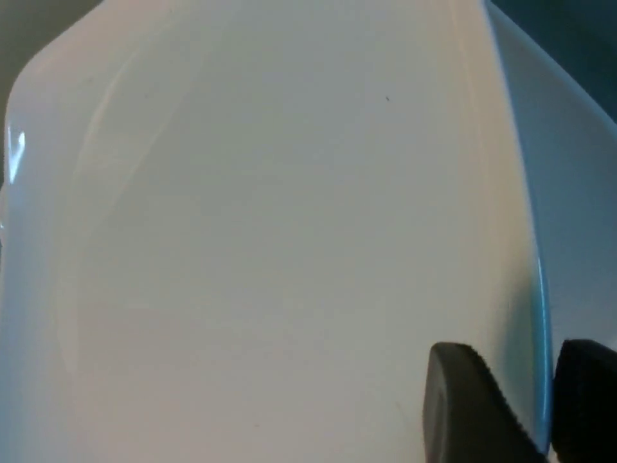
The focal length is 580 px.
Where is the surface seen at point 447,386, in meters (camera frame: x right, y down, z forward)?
(0.023, 0.026, 0.098)

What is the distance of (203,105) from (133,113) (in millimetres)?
38

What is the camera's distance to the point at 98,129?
0.892 ft

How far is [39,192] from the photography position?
284 millimetres

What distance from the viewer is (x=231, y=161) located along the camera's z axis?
0.247 metres

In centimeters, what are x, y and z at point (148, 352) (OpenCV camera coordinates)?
(-7.0, 5.3, 25.2)

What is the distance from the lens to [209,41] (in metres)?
0.247

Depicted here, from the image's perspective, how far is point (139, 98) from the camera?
0.262 meters

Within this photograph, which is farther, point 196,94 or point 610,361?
point 196,94

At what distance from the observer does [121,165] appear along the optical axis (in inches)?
10.52

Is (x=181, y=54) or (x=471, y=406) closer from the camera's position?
(x=471, y=406)

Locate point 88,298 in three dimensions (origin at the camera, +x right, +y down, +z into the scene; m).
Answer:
(-0.103, 0.031, 0.267)

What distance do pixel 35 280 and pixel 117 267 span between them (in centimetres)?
4.8

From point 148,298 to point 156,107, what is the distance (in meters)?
0.085

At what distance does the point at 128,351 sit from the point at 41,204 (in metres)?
0.089

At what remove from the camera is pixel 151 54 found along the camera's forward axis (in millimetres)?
259

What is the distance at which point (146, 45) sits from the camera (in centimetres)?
26.0

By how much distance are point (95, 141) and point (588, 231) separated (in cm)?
22.1

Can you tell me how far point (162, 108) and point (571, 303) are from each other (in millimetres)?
192

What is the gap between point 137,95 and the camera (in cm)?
26.2

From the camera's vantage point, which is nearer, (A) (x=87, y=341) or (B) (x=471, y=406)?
(B) (x=471, y=406)
